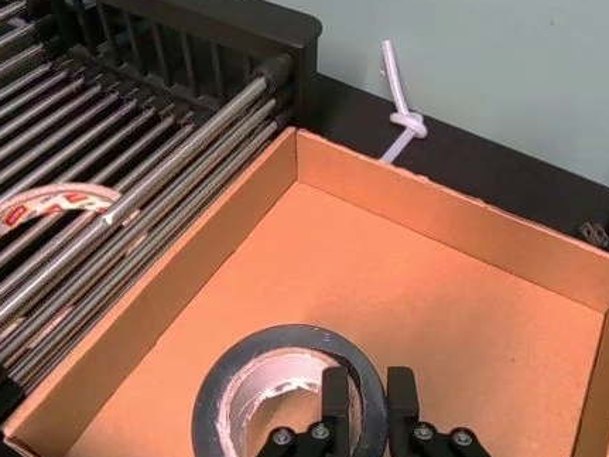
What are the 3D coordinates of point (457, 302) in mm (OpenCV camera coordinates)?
(78, 38, 281)

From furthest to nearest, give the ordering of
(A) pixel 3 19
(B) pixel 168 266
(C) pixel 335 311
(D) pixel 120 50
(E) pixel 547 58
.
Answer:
(D) pixel 120 50 > (A) pixel 3 19 > (E) pixel 547 58 > (C) pixel 335 311 > (B) pixel 168 266

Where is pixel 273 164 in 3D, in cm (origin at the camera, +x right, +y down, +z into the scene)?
(-1.6, -3.5, 30.4)

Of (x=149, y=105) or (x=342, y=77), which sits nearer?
(x=149, y=105)

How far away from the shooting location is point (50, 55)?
399mm

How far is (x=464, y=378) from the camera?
0.25 m

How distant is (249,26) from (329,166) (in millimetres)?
86

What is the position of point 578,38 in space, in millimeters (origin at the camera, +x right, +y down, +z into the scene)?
(153, -106, 295)

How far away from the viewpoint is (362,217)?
31.9cm

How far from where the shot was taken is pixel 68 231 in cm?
30.0

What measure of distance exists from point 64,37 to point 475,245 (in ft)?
1.03

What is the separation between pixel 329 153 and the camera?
308 millimetres

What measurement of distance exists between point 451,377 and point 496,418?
1.03 inches

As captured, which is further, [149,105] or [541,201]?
[149,105]

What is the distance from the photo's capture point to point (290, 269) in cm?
29.6

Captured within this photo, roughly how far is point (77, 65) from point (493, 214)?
0.30m

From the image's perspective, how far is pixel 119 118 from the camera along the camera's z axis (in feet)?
1.20

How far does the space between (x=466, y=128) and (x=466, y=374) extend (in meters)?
0.19

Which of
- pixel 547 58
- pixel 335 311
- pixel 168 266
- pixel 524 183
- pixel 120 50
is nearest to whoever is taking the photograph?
pixel 168 266

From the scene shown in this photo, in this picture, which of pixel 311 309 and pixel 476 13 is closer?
pixel 311 309

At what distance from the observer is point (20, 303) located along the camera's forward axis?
19.8cm

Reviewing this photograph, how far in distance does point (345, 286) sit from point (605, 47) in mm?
193

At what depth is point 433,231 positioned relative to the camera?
11.91 inches
